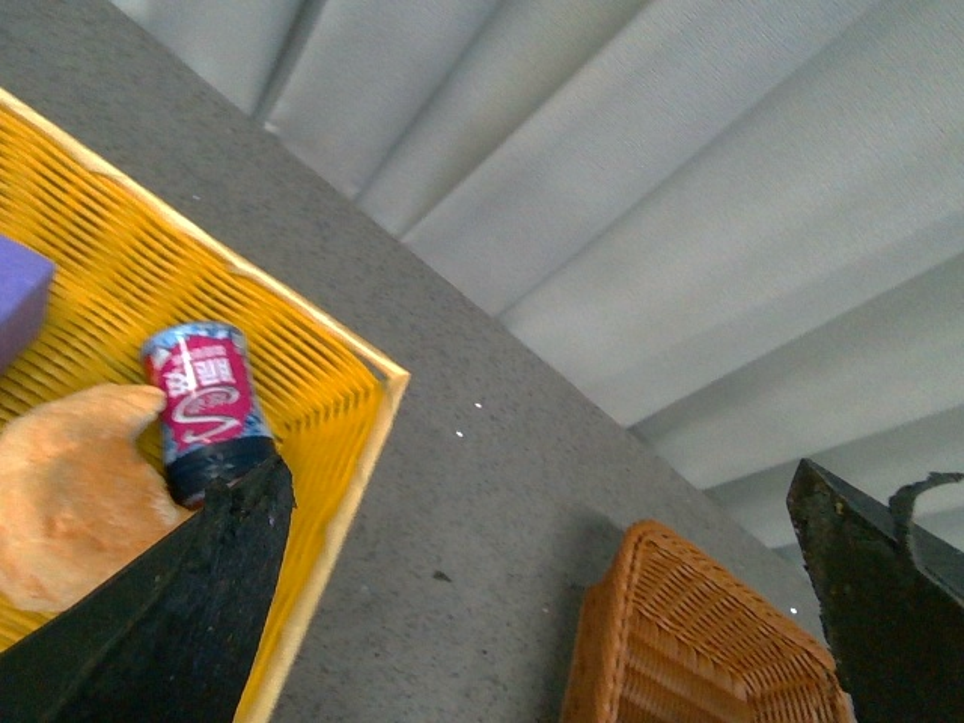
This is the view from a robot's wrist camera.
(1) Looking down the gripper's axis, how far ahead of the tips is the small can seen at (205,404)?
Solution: I'd say 143 mm.
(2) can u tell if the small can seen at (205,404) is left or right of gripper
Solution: Pretty sure it's left.
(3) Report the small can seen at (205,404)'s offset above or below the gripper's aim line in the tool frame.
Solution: You'd move 79 mm down.
